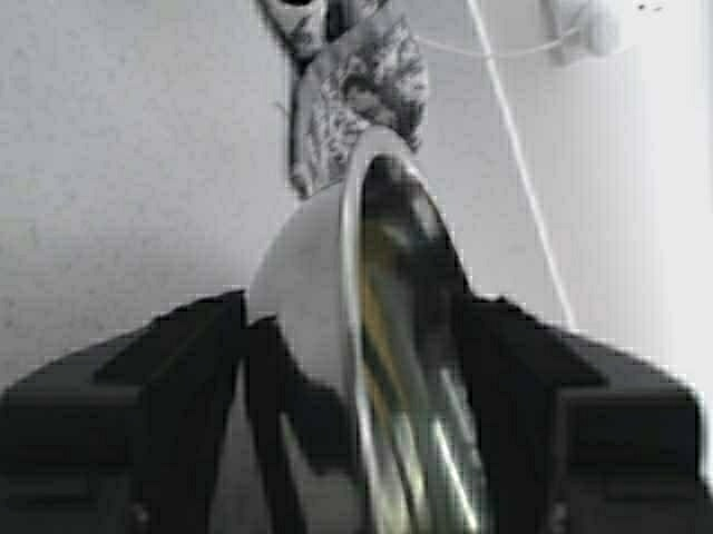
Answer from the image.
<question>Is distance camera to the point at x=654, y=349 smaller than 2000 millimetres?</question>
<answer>yes</answer>
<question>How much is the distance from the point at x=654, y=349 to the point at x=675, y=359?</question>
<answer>I'd say 40 millimetres.</answer>
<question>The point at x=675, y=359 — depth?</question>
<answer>It's roughly 938 millimetres from the lens.</answer>
